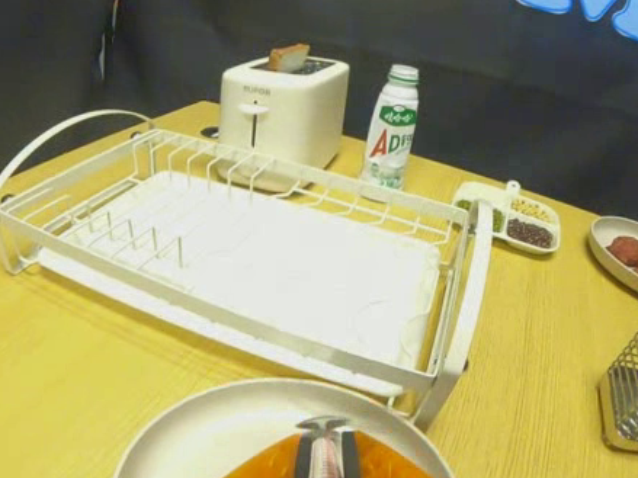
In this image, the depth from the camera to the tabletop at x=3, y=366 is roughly 0.313 meters.
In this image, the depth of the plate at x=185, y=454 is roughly 0.249 meters.
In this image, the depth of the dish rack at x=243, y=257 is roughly 0.460 meters.
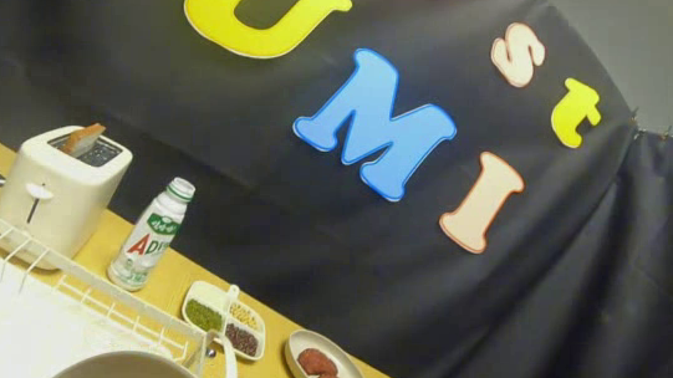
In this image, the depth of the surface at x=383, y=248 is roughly 1.042 meters.
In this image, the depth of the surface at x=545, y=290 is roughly 1.103 meters.
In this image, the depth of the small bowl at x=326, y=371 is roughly 0.665 meters.
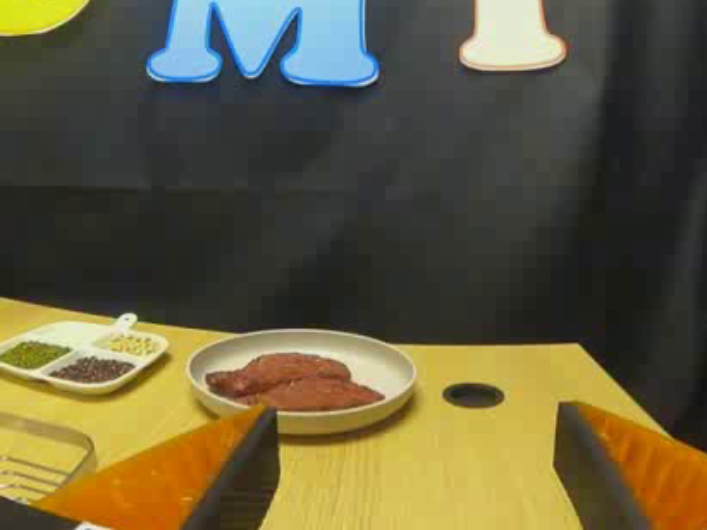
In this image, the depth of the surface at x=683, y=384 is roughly 0.698 meters.
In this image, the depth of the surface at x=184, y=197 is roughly 0.803 meters.
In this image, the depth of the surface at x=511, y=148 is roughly 0.759 meters.
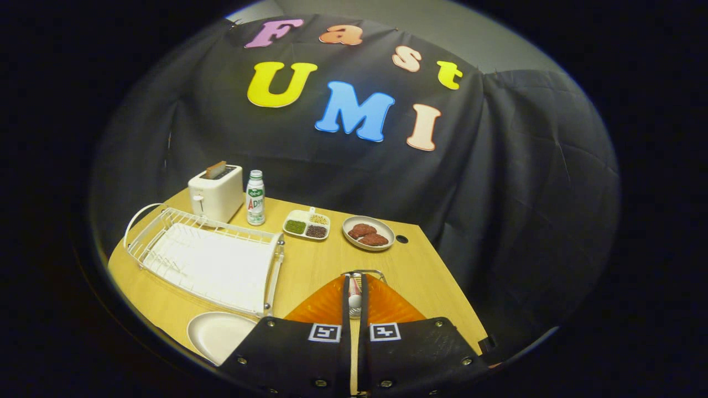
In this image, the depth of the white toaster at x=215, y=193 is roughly 0.387 meters.
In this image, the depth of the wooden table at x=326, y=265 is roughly 0.464 meters.
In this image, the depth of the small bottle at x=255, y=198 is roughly 0.475 meters.
